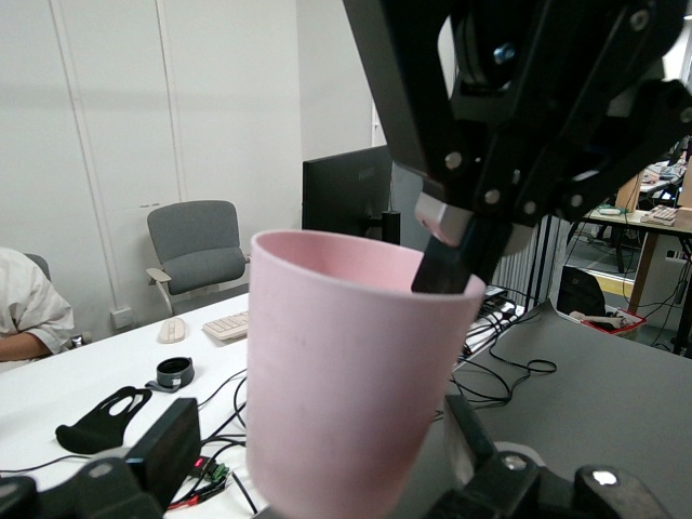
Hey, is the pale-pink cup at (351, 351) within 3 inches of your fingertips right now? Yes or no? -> yes
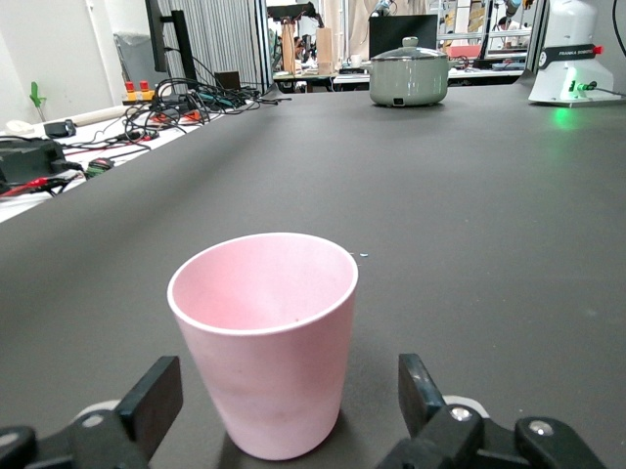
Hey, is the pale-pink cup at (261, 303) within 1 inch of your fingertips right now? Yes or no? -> no
